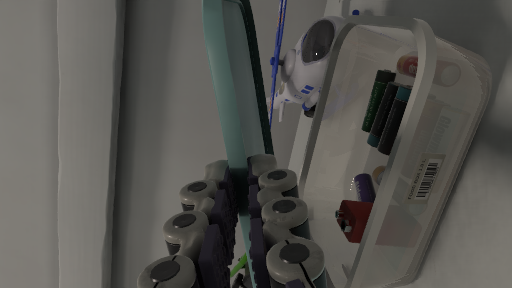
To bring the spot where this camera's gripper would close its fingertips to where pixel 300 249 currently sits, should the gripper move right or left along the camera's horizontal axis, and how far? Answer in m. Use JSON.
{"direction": "right", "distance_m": 0.017}

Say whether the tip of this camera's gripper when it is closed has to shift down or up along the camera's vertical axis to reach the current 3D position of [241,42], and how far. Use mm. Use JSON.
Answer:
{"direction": "up", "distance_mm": 87}

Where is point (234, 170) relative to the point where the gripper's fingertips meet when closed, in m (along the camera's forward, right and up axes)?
(0.001, -0.004, 0.011)

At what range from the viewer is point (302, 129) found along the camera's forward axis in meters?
0.496

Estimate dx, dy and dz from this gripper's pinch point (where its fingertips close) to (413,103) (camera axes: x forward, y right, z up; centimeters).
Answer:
(1.3, 7.8, 4.1)

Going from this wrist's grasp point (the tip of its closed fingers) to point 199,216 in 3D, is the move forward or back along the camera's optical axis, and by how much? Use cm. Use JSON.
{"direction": "back", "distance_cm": 3.4}

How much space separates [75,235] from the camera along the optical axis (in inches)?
21.85

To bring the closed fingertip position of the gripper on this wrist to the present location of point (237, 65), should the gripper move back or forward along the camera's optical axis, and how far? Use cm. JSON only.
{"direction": "forward", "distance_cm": 4.6}

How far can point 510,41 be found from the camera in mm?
174

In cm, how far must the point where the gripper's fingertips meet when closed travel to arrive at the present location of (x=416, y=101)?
9.1

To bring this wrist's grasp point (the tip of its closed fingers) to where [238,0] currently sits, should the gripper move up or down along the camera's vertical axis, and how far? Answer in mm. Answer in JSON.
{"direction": "up", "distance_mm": 111}

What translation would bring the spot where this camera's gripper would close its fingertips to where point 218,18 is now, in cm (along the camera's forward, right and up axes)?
(-1.7, -0.9, 7.0)

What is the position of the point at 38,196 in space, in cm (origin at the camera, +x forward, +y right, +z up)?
(57.1, -35.8, -8.6)

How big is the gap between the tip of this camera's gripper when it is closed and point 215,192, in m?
0.018

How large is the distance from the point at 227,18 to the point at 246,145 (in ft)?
0.222

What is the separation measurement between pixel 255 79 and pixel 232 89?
0.425ft

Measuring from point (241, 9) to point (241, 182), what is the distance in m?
0.137

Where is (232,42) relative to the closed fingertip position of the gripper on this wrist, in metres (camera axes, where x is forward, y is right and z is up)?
(0.039, -0.007, 0.077)

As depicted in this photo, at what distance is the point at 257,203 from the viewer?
0.118 meters

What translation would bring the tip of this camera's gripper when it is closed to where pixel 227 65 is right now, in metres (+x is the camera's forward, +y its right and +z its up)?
(-0.014, -0.005, 0.053)
